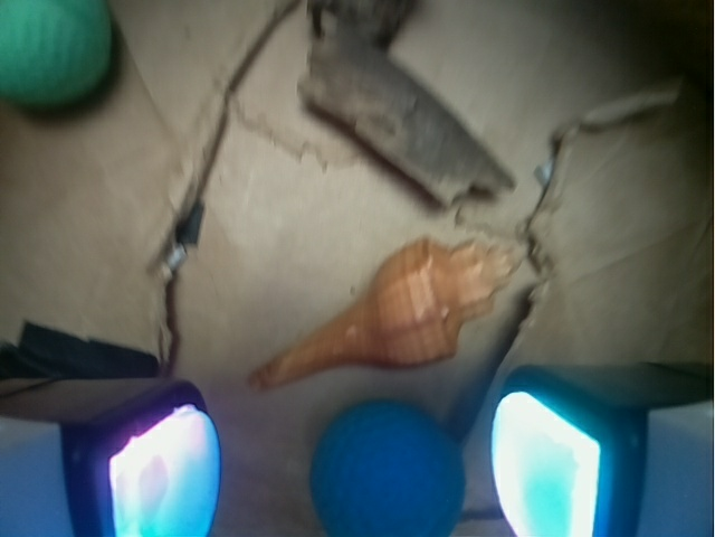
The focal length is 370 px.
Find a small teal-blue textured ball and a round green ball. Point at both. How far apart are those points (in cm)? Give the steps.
Small teal-blue textured ball: pixel (387, 470), depth ≈ 8.7 cm
Round green ball: pixel (50, 46), depth ≈ 8.2 cm
Offset across the image ≈ 13.2 cm
Depth offset = 8.7 - 8.2 = 0.5 cm
Distance = √(offset across the image² + depth offset²) = √(13.2² + 0.5²) = 13.2 cm
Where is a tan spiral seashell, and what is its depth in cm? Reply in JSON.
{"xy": [407, 309], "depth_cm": 9.0}
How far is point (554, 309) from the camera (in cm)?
11.3
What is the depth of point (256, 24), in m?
0.108
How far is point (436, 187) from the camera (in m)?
0.102
